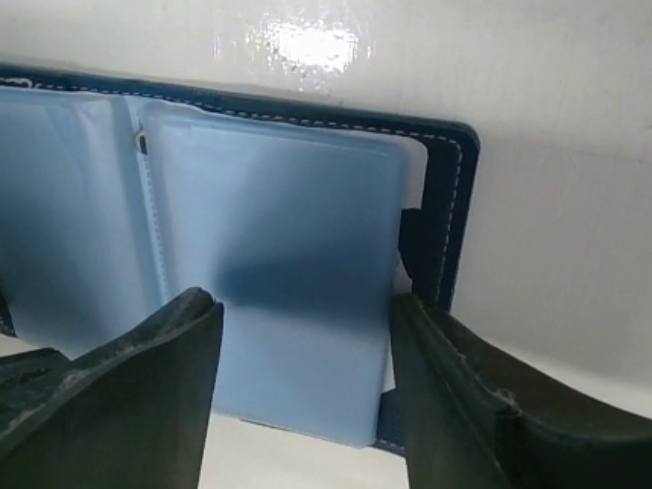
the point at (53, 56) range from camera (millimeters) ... 147
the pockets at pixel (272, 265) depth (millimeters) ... 149
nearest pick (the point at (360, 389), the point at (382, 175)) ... point at (382, 175)
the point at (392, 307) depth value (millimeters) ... 144
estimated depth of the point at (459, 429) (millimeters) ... 84
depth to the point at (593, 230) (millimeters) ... 126
